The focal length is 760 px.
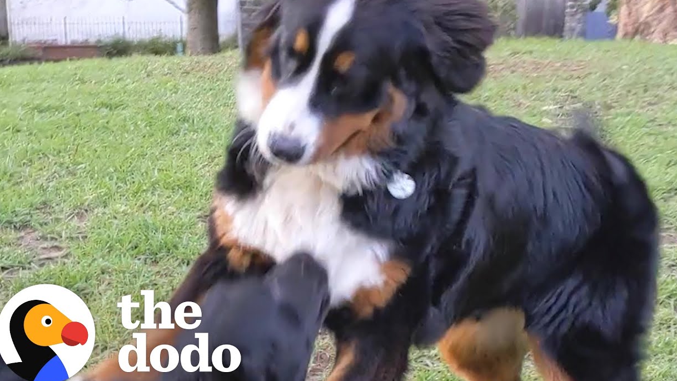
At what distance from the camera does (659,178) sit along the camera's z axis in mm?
2108

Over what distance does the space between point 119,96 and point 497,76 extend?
5.30ft

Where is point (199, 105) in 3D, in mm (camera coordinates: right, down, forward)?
(-476, -291, 2600)

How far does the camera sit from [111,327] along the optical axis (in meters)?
1.59

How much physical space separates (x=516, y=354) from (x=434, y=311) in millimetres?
434

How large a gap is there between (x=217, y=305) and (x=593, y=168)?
82 cm

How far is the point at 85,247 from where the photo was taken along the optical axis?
1989 mm

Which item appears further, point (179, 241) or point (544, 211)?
point (179, 241)

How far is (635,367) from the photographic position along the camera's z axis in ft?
5.12

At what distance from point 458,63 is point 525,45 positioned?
1056mm

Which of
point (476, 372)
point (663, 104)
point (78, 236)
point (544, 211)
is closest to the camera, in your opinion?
point (544, 211)

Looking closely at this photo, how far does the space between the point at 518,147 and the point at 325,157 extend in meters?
0.40

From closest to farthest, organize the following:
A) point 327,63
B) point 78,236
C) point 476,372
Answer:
point 327,63
point 476,372
point 78,236

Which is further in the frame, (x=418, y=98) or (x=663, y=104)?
(x=663, y=104)

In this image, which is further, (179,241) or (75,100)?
(75,100)

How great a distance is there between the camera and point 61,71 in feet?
9.60

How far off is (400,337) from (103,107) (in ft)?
6.50

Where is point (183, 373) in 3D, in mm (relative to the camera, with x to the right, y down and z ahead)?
(-206, 243, 1008)

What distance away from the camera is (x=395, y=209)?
1292 millimetres

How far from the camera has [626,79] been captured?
9.48 feet

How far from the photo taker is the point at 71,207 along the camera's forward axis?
2.17 meters

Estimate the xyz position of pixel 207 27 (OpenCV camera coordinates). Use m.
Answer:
(-0.35, -0.43, 2.01)

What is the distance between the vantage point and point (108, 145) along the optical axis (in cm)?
256
